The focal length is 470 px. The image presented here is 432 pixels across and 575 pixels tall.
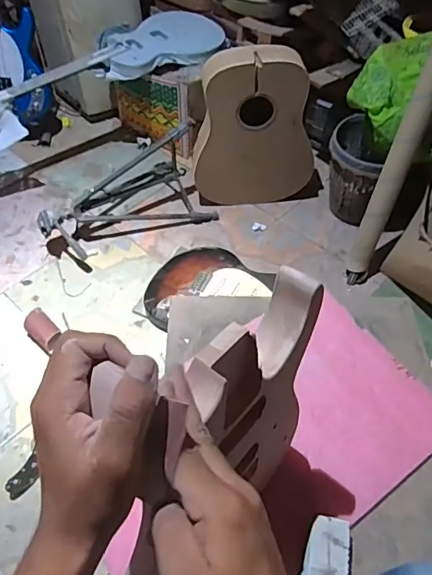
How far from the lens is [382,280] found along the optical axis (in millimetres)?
1394

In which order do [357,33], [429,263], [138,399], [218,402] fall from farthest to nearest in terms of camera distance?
1. [357,33]
2. [429,263]
3. [218,402]
4. [138,399]

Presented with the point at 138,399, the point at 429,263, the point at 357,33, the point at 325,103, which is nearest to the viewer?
the point at 138,399

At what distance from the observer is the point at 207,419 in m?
0.370

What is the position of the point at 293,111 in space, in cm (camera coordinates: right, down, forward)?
(22.1, -50.3, 132.4)

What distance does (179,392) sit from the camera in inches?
12.07

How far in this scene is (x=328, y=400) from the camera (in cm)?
74.4

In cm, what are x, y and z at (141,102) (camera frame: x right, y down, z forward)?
(-26.0, -64.8, 161.8)

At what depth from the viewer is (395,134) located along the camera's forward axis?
1189 mm

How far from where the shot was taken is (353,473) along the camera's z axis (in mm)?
686

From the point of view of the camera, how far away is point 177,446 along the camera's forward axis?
278 millimetres

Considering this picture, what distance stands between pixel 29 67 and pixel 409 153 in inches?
49.96

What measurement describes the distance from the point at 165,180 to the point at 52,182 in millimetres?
413

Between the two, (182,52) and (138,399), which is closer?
(138,399)

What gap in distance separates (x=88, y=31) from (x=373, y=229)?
1.168 m

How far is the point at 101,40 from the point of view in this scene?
156.0cm

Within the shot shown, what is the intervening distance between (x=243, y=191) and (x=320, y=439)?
3.274 feet

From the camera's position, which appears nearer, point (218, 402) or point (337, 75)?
point (218, 402)

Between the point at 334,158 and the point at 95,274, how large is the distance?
78.8cm

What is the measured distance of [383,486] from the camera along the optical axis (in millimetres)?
669

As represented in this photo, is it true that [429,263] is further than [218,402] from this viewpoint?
Yes

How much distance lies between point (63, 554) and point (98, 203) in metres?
1.261

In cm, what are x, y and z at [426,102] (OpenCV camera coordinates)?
(49.7, -43.8, 109.1)
